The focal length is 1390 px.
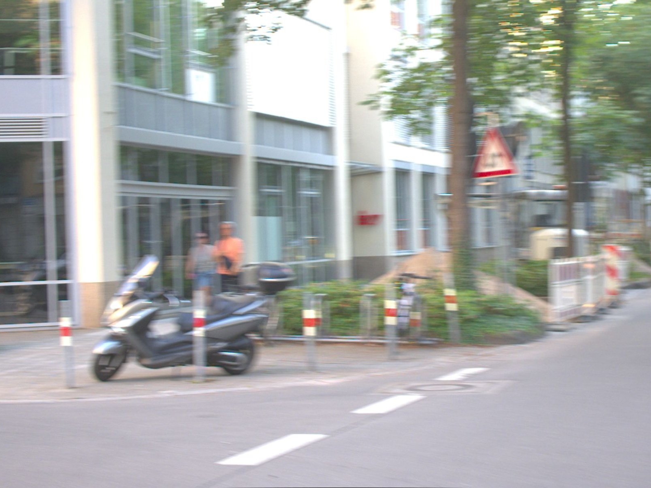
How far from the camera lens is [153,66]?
28013mm

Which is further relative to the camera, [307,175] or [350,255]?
[350,255]

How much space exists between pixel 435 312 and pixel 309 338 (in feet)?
5.88

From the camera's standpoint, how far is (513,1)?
98.3ft

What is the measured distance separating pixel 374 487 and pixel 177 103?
58.3 feet

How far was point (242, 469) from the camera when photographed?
8.77m

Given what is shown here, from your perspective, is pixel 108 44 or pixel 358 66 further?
pixel 358 66

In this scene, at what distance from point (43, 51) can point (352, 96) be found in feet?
40.2

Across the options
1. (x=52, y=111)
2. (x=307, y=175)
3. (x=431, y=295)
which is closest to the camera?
(x=431, y=295)

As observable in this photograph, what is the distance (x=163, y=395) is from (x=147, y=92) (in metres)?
10.8

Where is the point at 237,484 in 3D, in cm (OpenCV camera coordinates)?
(-52, 142, 828)

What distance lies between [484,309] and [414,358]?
8.25 feet

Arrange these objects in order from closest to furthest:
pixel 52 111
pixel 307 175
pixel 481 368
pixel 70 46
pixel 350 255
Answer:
1. pixel 481 368
2. pixel 52 111
3. pixel 70 46
4. pixel 307 175
5. pixel 350 255

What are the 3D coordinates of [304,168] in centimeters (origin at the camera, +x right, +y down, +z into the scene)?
(-51, -183, 3420)

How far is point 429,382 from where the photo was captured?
14.5 m

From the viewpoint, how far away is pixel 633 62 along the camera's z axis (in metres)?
42.9

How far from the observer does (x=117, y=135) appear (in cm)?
2245

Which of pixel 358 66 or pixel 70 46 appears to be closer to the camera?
pixel 70 46

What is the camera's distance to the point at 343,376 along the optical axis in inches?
612

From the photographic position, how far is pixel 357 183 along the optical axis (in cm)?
3468

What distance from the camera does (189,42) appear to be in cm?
2836

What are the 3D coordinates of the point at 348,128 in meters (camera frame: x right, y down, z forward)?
(0.58, -2.82, 34.29)

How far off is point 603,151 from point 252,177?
12.2m
